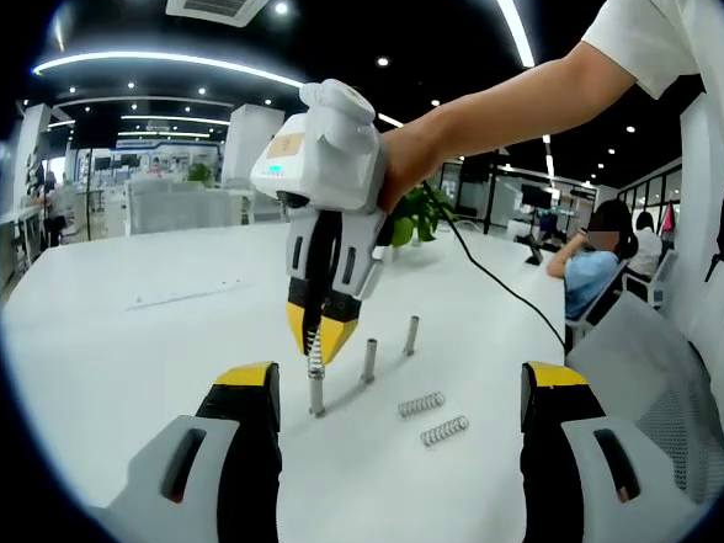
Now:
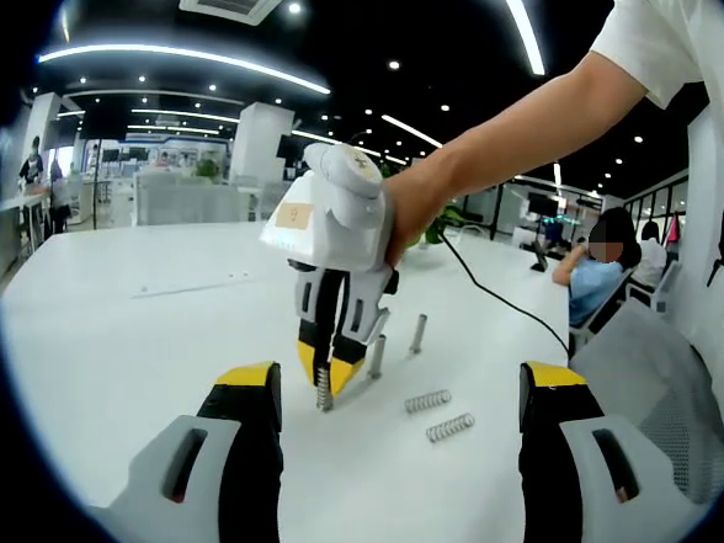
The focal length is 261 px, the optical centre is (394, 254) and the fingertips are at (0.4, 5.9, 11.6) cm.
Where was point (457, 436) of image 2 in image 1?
[452, 439]
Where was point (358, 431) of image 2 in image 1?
[353, 436]
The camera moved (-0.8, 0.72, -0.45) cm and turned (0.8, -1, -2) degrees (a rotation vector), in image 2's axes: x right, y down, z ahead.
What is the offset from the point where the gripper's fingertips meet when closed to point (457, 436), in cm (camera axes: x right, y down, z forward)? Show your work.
Match in image 1: (452, 439)
Lens distortion: too large to triangulate
Depth ≈ 21.2 cm
Right of the camera ≈ 6.4 cm
Down from the camera ≈ 18.6 cm
Offset = (right, down, depth) − fingertips = (6.4, 18.6, 21.2) − (0.4, 5.9, 11.6) = (6.0, 12.7, 9.6) cm
Between the fingers? no
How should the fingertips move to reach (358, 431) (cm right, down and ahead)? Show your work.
Match in image 1: (353, 436)
Lens distortion: too large to triangulate
Depth ≈ 20.5 cm
Right of the camera ≈ -3.4 cm
Down from the camera ≈ 16.9 cm
Offset = (right, down, depth) − fingertips = (-3.4, 16.9, 20.5) − (0.4, 5.9, 11.6) = (-3.8, 11.0, 8.9) cm
Between the fingers? no
